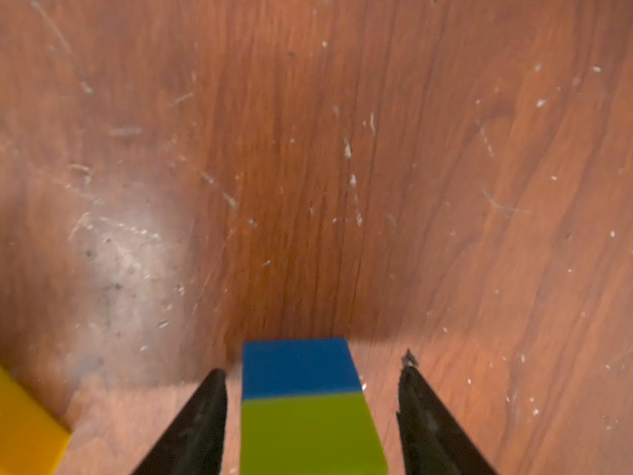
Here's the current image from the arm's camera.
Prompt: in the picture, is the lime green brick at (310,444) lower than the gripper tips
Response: Yes.

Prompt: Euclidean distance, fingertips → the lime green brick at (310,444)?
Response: Close to 2.4 centimeters.

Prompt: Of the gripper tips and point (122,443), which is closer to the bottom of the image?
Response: Point (122,443) is closer to the bottom edge than the gripper tips.

